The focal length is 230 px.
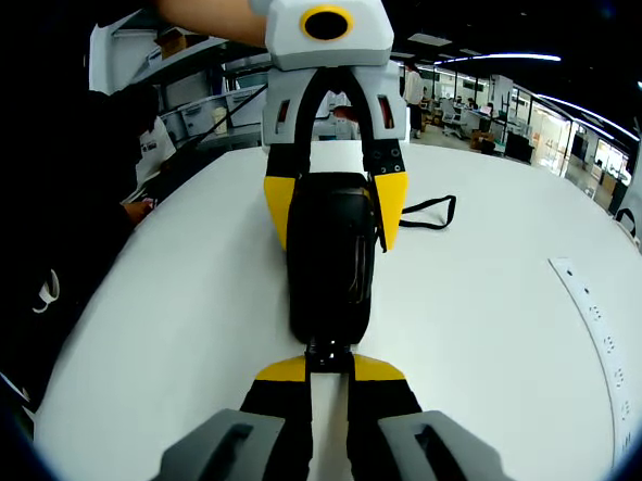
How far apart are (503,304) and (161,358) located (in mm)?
267

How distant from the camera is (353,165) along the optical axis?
38.6cm

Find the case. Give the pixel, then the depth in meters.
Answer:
[330, 252], 0.102 meters

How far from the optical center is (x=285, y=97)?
5.03 inches

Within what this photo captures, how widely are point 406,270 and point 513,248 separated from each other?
142 millimetres

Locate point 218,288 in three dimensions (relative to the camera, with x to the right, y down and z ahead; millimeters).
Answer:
(-86, 39, 176)

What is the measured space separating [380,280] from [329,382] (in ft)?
0.290

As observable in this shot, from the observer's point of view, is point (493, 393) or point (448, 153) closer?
point (493, 393)

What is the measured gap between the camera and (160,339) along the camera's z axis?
0.439 ft

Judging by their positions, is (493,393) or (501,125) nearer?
(493,393)

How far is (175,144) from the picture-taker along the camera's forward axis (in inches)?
48.54

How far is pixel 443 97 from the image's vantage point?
4.361 m

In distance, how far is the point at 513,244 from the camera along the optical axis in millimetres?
193

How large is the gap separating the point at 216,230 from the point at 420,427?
0.851ft

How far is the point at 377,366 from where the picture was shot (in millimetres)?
87

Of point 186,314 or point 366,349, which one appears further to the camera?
point 186,314

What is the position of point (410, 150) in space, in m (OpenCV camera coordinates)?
(0.201, -0.209, 0.470)

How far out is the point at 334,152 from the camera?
18.02 inches
